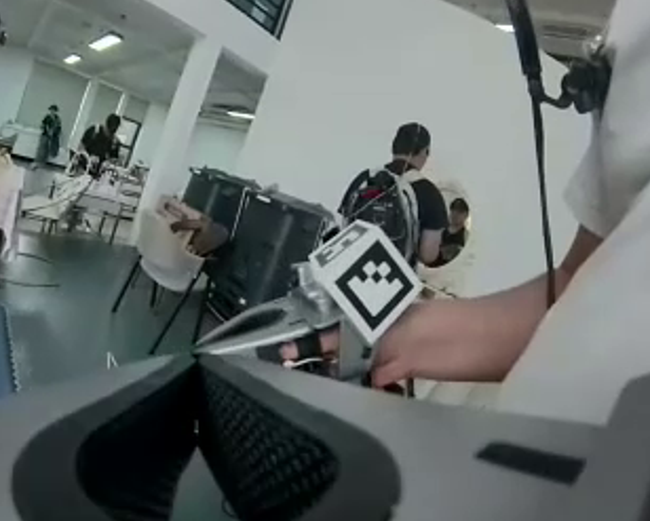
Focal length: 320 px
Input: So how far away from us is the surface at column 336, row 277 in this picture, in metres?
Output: 0.251 metres
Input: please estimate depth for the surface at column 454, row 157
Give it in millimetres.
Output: 2441 millimetres
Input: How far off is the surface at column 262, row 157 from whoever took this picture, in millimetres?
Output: 3259 millimetres
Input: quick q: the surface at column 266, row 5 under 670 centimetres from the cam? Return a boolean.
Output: True
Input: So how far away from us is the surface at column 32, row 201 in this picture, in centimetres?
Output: 141.0 centimetres
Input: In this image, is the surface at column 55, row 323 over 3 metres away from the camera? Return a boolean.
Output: False
